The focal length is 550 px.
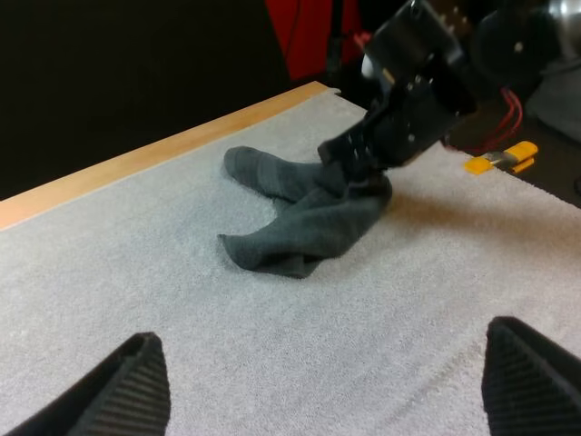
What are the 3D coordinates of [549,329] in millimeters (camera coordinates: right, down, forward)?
(232, 95, 521)

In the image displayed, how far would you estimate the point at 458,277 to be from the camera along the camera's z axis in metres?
0.563

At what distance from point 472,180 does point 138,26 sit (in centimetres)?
56.2

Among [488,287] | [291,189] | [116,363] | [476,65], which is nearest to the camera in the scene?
[116,363]

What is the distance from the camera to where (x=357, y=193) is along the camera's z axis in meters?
0.610

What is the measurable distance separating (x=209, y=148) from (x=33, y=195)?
8.51 inches

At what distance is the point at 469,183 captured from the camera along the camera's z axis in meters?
0.680

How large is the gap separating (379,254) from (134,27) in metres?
0.559

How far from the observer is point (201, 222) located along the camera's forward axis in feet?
2.011

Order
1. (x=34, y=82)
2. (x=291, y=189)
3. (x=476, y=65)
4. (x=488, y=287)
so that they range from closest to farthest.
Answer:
(x=476, y=65) < (x=488, y=287) < (x=291, y=189) < (x=34, y=82)

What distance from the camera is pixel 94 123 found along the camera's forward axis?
2.578 feet

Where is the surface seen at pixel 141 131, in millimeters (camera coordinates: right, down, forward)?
(-234, -141, 812)

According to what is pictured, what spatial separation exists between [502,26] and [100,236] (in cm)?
43.5

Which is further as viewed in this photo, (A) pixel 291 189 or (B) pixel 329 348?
(A) pixel 291 189

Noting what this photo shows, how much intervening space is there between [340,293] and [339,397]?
112mm

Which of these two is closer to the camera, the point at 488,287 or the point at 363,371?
the point at 363,371

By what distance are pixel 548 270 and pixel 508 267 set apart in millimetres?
41

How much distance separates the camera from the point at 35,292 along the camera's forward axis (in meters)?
0.533

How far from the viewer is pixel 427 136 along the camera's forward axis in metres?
0.505

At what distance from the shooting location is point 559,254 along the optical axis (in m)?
0.595

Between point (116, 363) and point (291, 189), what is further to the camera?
point (291, 189)

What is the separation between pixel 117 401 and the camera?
0.080 metres

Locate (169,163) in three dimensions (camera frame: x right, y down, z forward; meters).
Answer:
(-0.166, -0.080, 0.695)
